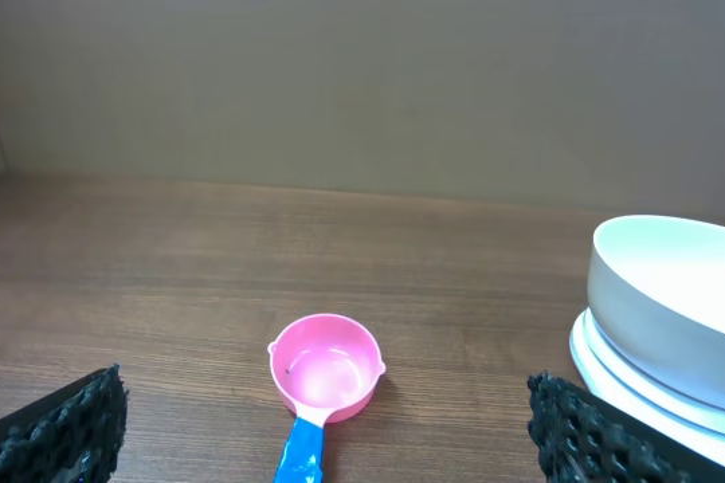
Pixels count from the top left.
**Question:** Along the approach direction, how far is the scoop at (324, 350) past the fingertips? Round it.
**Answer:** 0.19 metres

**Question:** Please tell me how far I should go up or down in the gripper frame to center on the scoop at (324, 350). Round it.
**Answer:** 0.14 metres down

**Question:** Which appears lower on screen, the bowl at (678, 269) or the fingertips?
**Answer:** the fingertips

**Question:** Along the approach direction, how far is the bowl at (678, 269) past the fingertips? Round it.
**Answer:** 0.24 metres

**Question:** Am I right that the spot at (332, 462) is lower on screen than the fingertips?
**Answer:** yes

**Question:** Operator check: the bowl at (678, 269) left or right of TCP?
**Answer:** right

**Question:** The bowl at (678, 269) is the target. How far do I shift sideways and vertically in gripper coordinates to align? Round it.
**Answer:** 0.28 metres right, 0.10 metres down

